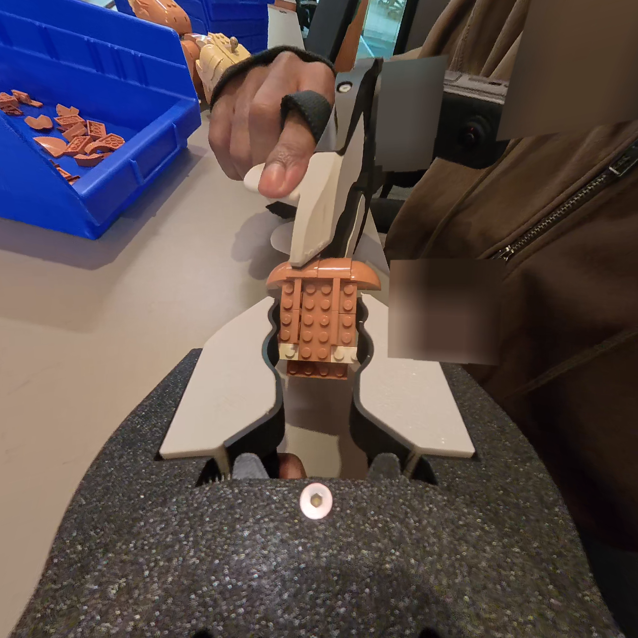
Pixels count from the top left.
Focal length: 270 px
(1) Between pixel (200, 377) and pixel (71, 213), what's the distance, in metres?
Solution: 0.219 metres
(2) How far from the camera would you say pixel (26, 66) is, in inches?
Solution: 11.6 inches
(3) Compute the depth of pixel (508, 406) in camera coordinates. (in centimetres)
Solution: 22.8 centimetres
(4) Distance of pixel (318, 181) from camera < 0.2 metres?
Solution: yes
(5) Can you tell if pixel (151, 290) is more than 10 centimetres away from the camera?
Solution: yes
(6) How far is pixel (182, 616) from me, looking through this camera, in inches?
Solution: 1.5 inches
